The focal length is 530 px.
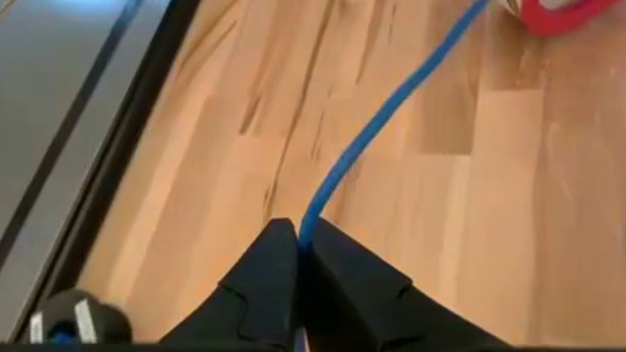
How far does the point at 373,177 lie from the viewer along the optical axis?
0.362 metres

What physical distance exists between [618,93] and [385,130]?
0.141 m

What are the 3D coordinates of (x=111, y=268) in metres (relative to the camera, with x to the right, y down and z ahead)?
(-0.154, 0.071, 0.384)

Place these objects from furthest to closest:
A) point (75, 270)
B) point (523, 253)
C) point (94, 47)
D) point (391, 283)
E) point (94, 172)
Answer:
1. point (94, 47)
2. point (94, 172)
3. point (75, 270)
4. point (523, 253)
5. point (391, 283)

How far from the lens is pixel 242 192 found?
38.6cm

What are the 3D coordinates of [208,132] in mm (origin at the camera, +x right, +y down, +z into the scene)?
(-88, -36, 427)

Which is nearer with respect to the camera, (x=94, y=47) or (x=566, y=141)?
(x=566, y=141)

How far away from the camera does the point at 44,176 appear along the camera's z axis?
1.654 metres

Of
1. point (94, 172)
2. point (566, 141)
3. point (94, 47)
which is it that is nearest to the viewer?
point (566, 141)

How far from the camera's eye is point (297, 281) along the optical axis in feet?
0.273

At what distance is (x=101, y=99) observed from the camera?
1773 mm

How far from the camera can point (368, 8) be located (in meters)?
0.446

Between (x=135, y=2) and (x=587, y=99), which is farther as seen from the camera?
(x=135, y=2)

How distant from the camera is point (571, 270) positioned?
0.987 feet

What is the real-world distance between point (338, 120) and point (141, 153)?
0.171m

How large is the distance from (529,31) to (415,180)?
139 millimetres

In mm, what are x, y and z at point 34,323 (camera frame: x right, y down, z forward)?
(-189, 101, 335)

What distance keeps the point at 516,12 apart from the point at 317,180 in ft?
0.548

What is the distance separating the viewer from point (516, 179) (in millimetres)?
335

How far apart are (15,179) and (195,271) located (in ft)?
5.357

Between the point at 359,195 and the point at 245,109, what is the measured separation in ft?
0.424

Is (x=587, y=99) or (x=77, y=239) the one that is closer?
(x=587, y=99)

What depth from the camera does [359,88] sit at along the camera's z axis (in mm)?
405
